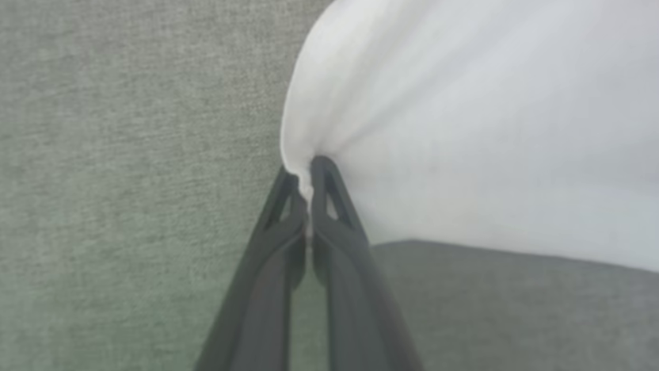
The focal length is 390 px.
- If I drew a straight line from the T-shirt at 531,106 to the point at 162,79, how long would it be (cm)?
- around 10.3 centimeters
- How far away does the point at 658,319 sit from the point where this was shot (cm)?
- around 10.4 centimeters
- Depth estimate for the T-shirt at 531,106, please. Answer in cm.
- around 10.4 centimeters
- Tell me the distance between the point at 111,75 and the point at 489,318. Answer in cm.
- around 12.4 centimeters
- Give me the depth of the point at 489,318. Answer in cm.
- around 10.4 centimeters
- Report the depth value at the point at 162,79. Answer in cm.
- around 10.8 centimeters
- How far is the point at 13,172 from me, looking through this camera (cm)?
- around 11.0 centimeters
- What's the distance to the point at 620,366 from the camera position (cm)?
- around 10.4 centimeters
